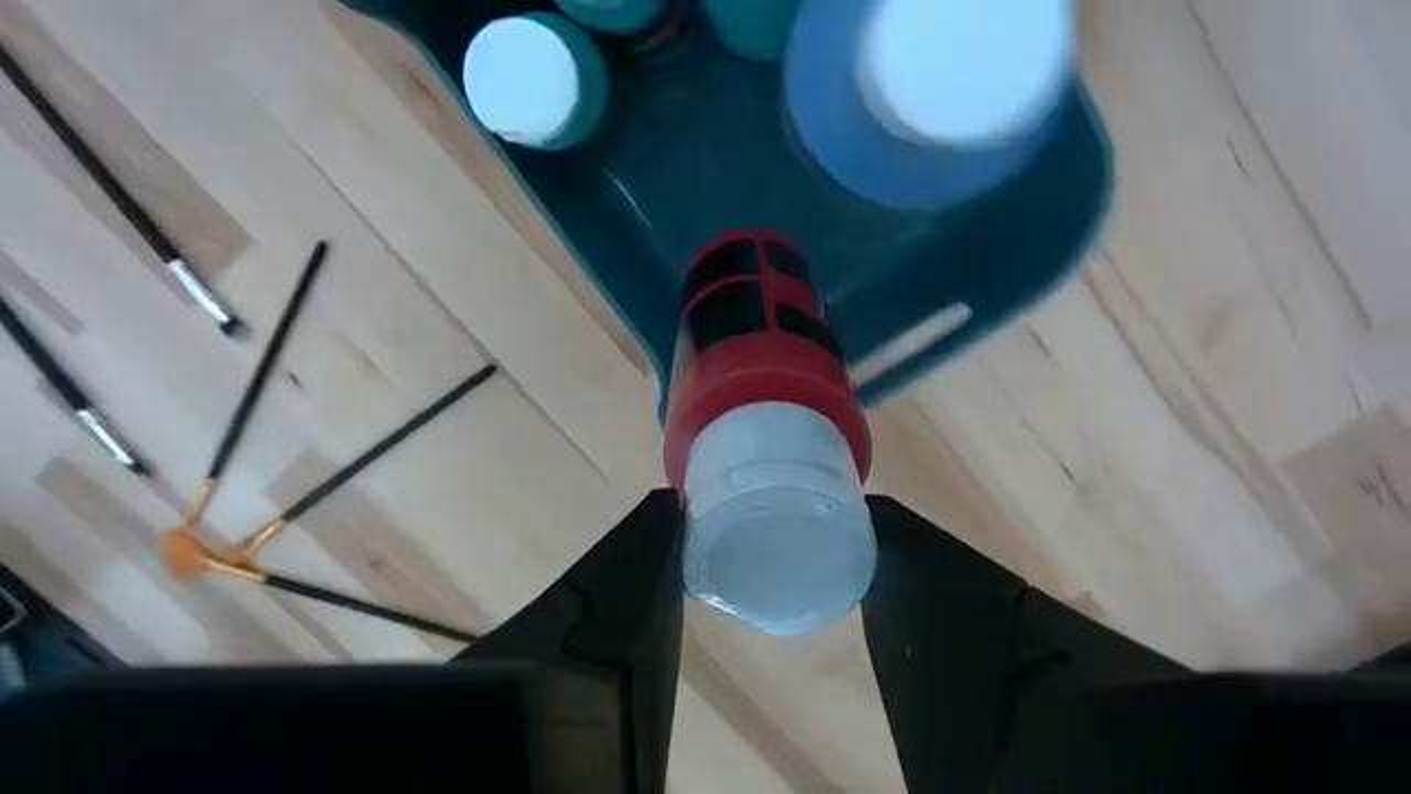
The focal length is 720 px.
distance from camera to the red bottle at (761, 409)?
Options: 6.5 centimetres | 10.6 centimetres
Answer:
10.6 centimetres
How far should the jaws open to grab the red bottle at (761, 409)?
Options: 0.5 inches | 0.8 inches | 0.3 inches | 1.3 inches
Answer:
1.3 inches
